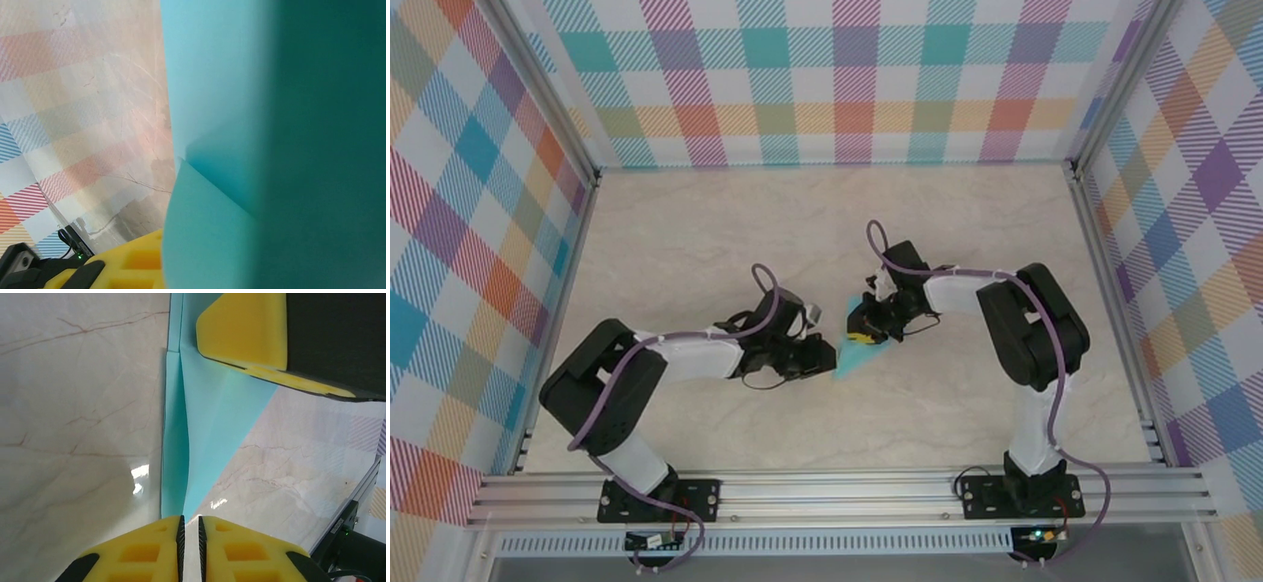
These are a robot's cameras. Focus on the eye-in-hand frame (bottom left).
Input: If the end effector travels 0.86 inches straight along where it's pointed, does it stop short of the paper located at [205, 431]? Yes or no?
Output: yes
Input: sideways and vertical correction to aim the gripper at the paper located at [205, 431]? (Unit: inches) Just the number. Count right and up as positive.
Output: (0.3, 0.9)
